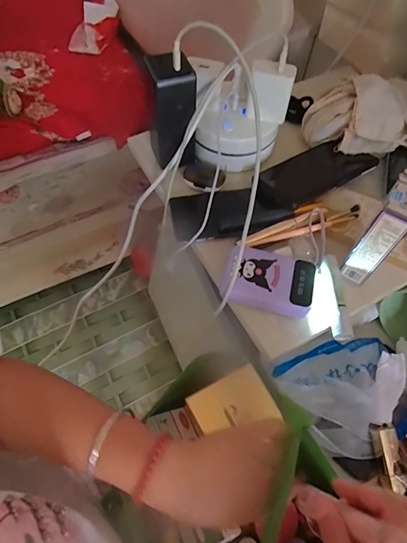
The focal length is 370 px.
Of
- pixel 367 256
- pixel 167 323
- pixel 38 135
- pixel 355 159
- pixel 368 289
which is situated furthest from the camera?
pixel 167 323

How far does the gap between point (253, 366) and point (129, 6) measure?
46.22 inches

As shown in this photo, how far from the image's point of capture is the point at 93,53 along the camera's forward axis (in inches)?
41.55

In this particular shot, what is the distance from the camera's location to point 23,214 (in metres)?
0.95

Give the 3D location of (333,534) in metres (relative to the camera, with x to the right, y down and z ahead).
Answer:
(0.096, 0.195, 0.272)

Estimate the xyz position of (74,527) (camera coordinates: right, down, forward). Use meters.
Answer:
(-0.094, 0.186, 0.267)

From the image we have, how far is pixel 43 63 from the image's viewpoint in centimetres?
98.5

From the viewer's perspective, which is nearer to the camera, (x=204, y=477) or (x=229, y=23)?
(x=204, y=477)

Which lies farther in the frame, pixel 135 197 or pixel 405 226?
pixel 135 197

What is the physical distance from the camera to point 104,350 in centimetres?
113.3

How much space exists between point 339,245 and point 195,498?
1.046 feet

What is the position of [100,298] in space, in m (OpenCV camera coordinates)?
(-0.338, 0.088, 1.201)

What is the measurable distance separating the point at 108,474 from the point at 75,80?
969 mm

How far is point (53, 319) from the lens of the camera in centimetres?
116.0

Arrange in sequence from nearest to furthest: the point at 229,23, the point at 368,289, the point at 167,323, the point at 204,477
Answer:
1. the point at 204,477
2. the point at 368,289
3. the point at 229,23
4. the point at 167,323

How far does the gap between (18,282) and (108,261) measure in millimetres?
280

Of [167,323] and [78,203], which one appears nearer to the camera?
[78,203]

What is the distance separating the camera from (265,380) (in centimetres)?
39.3

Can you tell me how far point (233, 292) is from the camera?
0.39 metres

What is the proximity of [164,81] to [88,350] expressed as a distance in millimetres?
925

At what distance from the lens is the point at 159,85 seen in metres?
0.40

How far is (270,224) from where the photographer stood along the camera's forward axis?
44.1cm

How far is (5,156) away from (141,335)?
61.0 centimetres
